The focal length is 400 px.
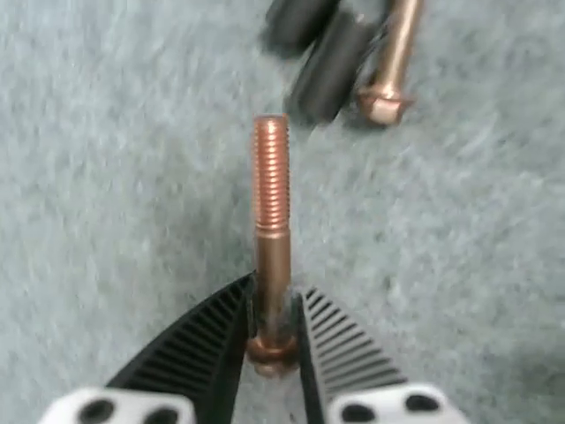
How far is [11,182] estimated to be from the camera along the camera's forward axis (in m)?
0.271

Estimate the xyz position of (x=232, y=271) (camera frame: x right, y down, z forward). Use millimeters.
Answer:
(-24, 30, 198)

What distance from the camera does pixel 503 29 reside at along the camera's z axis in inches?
4.63

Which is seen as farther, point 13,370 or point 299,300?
point 13,370

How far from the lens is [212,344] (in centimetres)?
9.5

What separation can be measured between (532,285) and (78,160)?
22.9cm

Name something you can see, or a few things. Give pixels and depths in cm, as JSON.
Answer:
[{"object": "black sleeve", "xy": [331, 74], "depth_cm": 13.3}, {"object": "bolt", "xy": [271, 213], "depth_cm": 11.2}]

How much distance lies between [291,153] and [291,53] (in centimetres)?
3.8

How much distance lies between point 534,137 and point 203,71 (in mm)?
127

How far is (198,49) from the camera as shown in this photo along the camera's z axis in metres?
0.169

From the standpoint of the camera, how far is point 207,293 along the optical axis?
8.30 inches

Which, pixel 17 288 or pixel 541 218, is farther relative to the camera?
pixel 17 288

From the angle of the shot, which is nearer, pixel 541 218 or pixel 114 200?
pixel 541 218

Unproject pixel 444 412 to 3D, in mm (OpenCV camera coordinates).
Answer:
(30, 37, 73)

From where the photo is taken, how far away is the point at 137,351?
259 mm

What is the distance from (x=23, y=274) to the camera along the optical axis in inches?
11.90

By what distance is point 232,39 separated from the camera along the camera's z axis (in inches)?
6.30

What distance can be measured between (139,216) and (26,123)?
9.9cm
